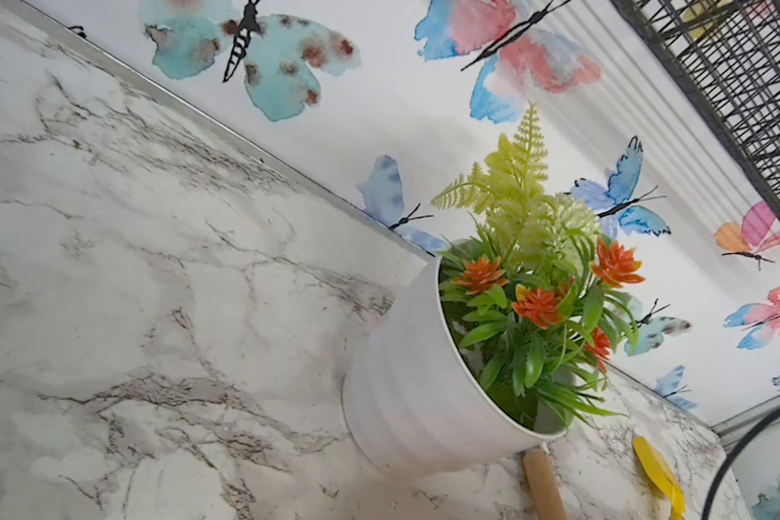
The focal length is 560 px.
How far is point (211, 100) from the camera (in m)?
0.445
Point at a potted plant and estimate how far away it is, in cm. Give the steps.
Location: (432, 384)
Endpoints: (423, 271), (605, 361)
Apparent span = sqrt((605 - 423)^2 + (361 - 271)^2) = 203 px
Physical span ≈ 11.5 cm
Distance = focal length * physical span / apparent span = 560 * 11.5 / 203 = 31.7 cm
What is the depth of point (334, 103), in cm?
46.1
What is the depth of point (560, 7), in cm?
42.8
